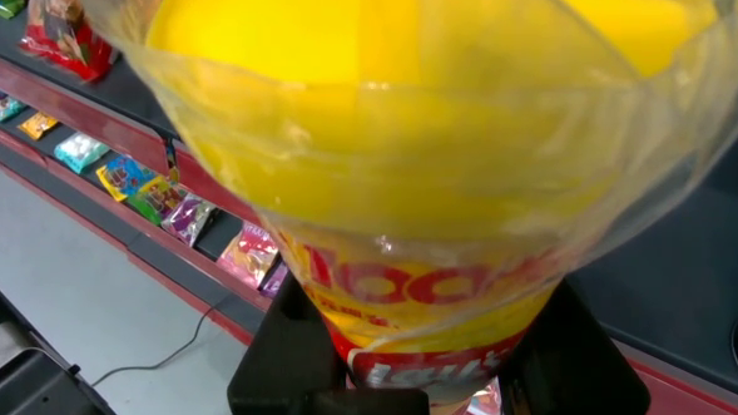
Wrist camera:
**Measured from the camera, is pixel <696, 251> farther than pixel <184, 405>? Answer in JSON.**
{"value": false}

**What is the distance between the camera and pixel <24, 176>, in meters? Answer in JSON.**
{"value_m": 1.6}

**Identify the one closer to the camera: pixel <72, 80> or pixel <95, 339>. Answer in JSON.**
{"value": "pixel <72, 80>"}

